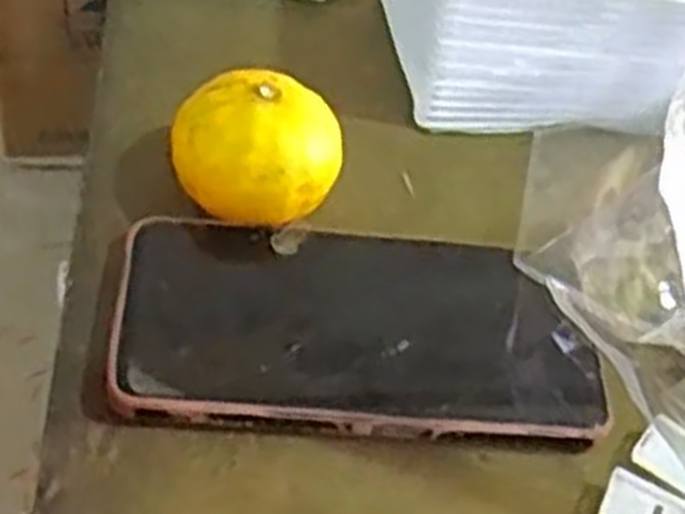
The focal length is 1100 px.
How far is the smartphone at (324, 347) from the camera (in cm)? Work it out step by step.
Edge pixels: (110, 321), (599, 360)
True size across the line of sight ≈ 16.9 cm
Size in the image = √((599 − 110)² + (360 − 321)²) = 491 px
Depth = focal length × true size ÷ size in the image = 1100 × 16.9 ÷ 491 = 37.9 cm
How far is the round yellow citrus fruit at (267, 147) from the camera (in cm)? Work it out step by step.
Edge pixels: (169, 147), (344, 147)
True size across the line of sight ≈ 6.5 cm
Size in the image = 344 − 169 = 175 px
Depth = focal length × true size ÷ size in the image = 1100 × 6.5 ÷ 175 = 40.9 cm
